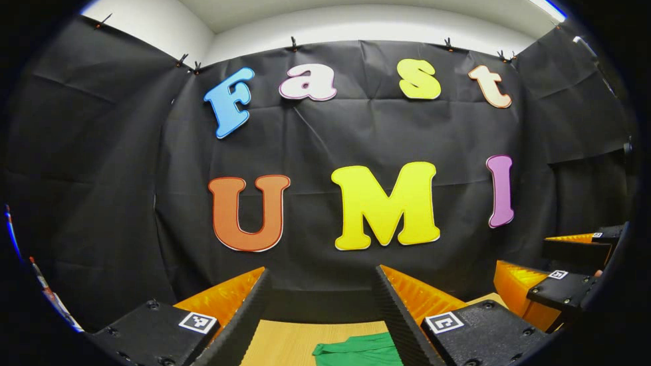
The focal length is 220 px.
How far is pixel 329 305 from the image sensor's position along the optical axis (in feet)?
1.887

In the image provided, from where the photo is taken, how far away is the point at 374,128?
679 millimetres

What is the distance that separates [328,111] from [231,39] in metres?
1.278

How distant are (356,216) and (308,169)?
0.735 feet

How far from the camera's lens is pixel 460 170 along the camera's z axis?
60.8 cm

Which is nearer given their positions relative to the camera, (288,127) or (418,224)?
(418,224)

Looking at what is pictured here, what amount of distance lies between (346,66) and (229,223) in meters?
0.831

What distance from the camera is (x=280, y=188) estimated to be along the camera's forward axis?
666 mm

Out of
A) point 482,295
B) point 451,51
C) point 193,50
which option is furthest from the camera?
point 193,50

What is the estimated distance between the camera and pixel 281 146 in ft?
2.323

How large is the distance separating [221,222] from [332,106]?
1.982ft

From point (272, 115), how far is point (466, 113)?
29.41 inches

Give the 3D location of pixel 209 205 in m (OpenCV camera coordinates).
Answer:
(-0.420, 0.092, 0.683)

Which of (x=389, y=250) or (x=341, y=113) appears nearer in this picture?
(x=389, y=250)

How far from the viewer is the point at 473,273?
1.801 ft

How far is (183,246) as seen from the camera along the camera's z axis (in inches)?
23.74

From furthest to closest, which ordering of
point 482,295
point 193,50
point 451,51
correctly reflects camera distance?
point 193,50 > point 451,51 > point 482,295

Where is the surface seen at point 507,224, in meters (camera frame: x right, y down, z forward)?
(0.663, 0.174, 0.552)

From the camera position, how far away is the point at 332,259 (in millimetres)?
600

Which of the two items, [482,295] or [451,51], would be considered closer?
[482,295]

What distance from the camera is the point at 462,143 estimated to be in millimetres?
628

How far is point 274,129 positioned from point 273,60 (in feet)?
1.439

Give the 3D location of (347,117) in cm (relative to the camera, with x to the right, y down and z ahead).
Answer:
(7.6, -25.5, 70.0)
